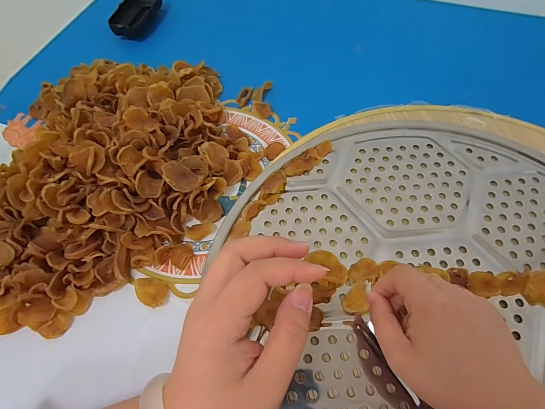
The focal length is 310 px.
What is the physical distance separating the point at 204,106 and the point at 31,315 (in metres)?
0.30

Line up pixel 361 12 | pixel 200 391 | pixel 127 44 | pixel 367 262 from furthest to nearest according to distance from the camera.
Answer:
pixel 361 12
pixel 127 44
pixel 367 262
pixel 200 391

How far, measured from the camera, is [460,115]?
0.42 m

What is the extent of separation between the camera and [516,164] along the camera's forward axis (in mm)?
367

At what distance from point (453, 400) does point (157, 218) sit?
11.55 inches

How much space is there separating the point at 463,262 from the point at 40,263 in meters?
0.41

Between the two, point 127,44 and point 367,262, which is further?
point 127,44

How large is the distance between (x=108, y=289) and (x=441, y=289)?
30.0 cm

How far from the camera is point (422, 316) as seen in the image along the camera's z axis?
0.21m

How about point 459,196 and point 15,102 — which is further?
point 15,102

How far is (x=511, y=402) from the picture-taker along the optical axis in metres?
0.18

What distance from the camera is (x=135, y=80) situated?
407 mm

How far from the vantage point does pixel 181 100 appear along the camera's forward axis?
401 millimetres

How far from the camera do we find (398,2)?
593mm

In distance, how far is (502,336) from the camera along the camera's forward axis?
205 mm

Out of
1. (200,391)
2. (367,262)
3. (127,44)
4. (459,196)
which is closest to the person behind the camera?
(200,391)

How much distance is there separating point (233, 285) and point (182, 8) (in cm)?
57.6

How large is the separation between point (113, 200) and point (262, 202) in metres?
0.15

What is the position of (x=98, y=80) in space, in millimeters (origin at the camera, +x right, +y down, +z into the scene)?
(-223, -156, 407)

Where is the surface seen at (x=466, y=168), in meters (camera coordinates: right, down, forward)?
(0.222, -0.040, 0.366)

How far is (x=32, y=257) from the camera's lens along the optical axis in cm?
29.4

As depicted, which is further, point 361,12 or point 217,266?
point 361,12

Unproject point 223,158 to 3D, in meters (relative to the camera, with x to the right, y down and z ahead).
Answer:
(-0.058, -0.053, 0.368)
